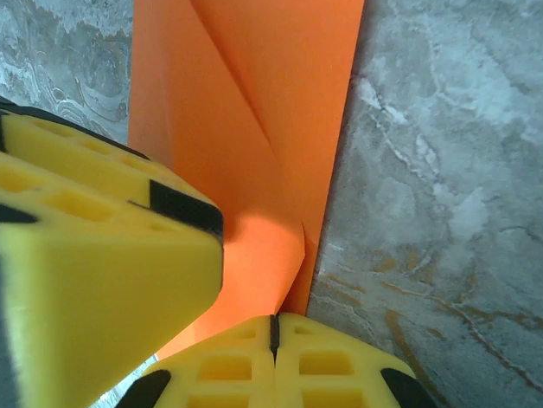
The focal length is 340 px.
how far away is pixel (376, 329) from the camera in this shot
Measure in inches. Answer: 3 in
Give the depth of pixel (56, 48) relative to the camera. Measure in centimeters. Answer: 17 cm
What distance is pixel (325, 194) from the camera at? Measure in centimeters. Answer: 8 cm
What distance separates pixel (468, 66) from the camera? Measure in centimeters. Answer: 6 cm
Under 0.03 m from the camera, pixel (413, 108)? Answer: No
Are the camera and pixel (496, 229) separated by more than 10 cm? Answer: No
